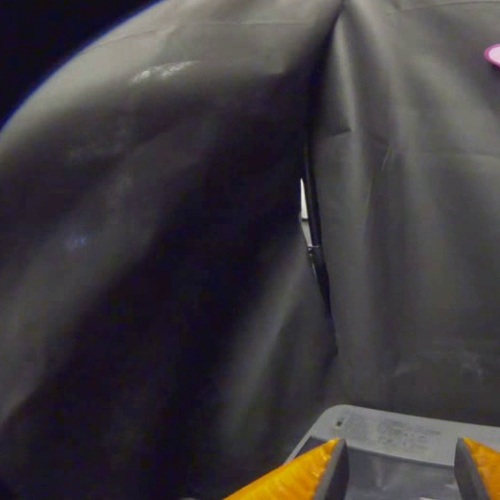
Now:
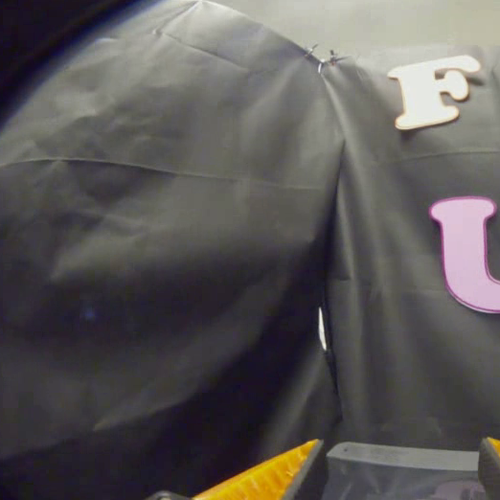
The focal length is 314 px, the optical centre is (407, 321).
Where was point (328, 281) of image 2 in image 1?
[313, 142]
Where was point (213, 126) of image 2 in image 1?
out of view
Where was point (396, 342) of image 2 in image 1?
[425, 237]
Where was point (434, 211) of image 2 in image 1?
[494, 53]
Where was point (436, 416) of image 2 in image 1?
[478, 354]
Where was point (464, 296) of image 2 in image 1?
out of view
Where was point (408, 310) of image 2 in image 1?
[448, 187]
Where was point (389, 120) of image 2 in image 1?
out of view
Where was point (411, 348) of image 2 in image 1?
[450, 247]
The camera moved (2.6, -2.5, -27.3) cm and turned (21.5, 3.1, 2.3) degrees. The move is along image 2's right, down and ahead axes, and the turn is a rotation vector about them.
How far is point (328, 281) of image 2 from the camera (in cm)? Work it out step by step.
Same point in image 1: (313, 142)
Lens distortion: too large to triangulate
Depth by eye ≈ 66.7 cm
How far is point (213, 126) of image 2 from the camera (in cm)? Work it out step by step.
Same point in image 1: out of view, so can't triangulate
Depth by eye ≈ 31.9 cm
